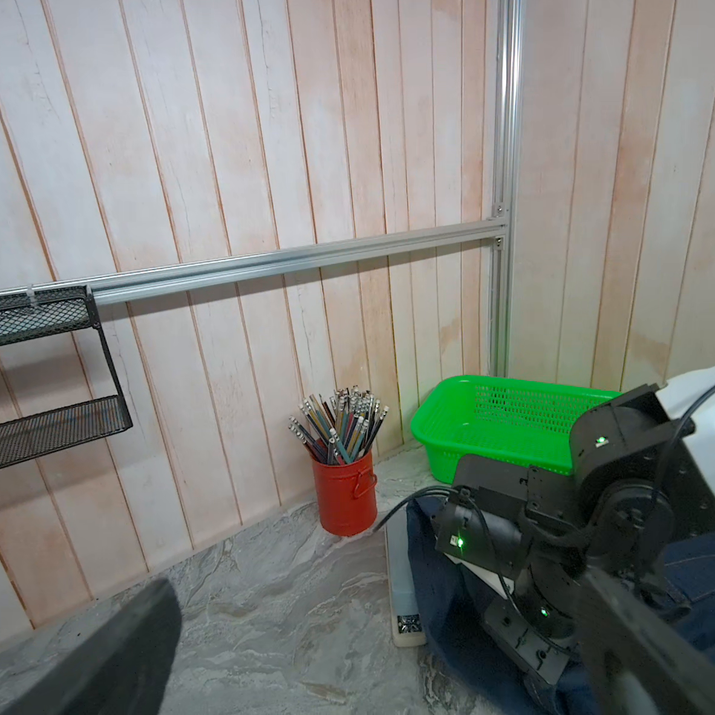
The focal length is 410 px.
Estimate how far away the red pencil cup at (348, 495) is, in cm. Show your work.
Real size ≈ 8.1 cm
Edge pixels: (317, 499), (374, 492)
Size in pixels = sqrt((374 - 317)^2 + (499 - 492)^2) = 57 px
Depth = focal length * real size / size in pixels = 410 * 8.1 / 57 = 58.3 cm
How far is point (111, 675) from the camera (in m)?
0.07
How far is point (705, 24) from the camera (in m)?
0.54
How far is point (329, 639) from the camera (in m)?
0.46
